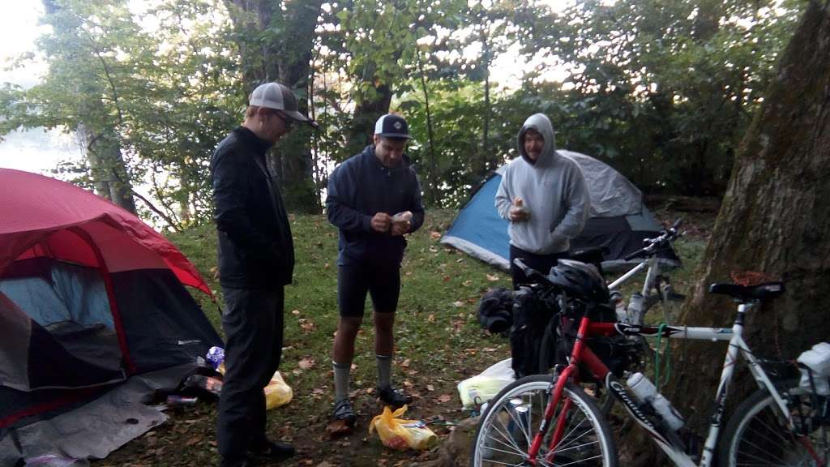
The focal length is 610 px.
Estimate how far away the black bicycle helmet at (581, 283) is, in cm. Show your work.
Opposite edges: (549, 271), (609, 296)
Physical size ≈ 26.8 cm
Size in the image = √((609 − 549)² + (296 − 271)²) = 65 px
Distance = focal length × physical size ÷ size in the image = 610 × 26.8 ÷ 65 = 251.5 cm
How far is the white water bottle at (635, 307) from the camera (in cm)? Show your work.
Opposite edges: (636, 293), (633, 324)
Physical size ≈ 22.8 cm
Size in the image = √((636 − 633)² + (324 − 293)²) = 31 px
Distance = focal length × physical size ÷ size in the image = 610 × 22.8 ÷ 31 = 448.6 cm
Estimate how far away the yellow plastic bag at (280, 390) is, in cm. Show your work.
Opposite edges: (277, 370), (277, 408)
Physical size ≈ 26.8 cm
Size in the image = 408 − 370 = 38 px
Distance = focal length × physical size ÷ size in the image = 610 × 26.8 ÷ 38 = 430.2 cm
